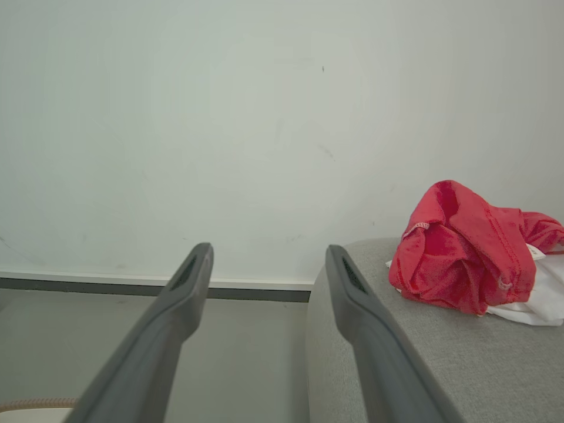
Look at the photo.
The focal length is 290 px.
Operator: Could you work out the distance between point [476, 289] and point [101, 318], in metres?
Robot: 0.851m
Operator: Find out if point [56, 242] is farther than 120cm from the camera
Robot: No
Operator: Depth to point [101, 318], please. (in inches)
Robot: 29.0in
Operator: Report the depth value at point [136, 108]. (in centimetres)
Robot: 62.0cm
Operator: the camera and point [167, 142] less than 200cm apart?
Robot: Yes
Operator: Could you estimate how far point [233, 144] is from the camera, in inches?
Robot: 25.3in
